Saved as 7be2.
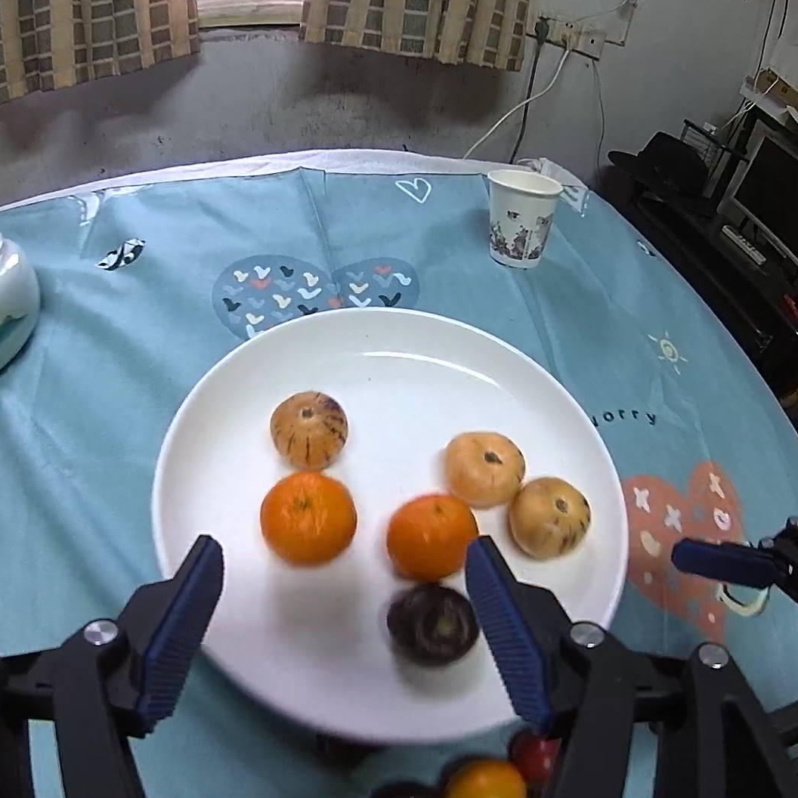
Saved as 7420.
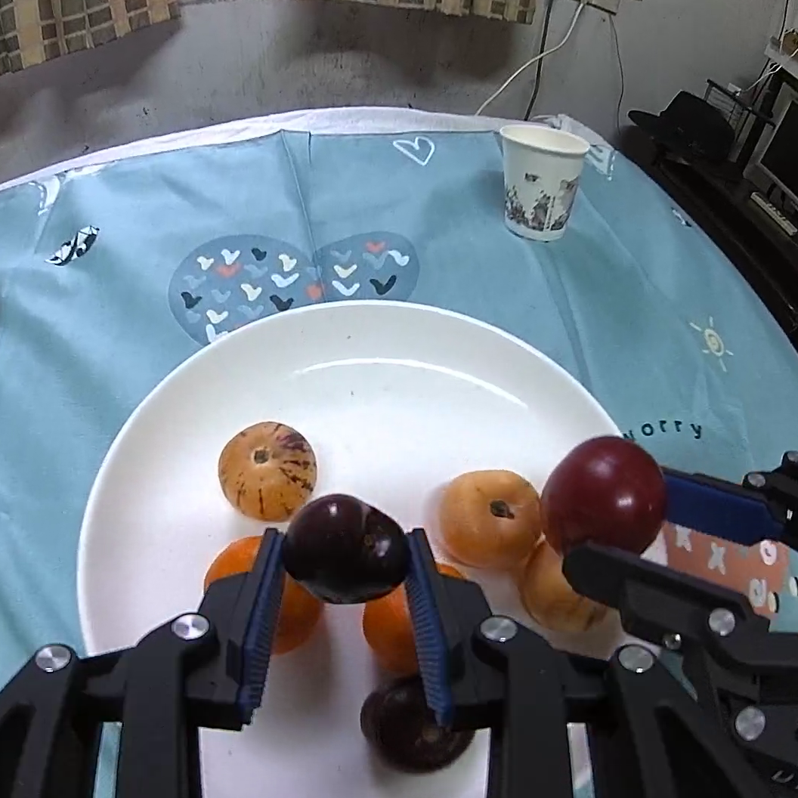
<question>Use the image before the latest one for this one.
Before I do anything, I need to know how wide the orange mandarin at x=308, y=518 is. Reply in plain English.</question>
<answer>Best guess: 4.4 centimeters.</answer>
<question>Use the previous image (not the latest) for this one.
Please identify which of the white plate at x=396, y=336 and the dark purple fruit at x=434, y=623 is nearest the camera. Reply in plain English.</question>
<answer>The dark purple fruit sits closer.</answer>
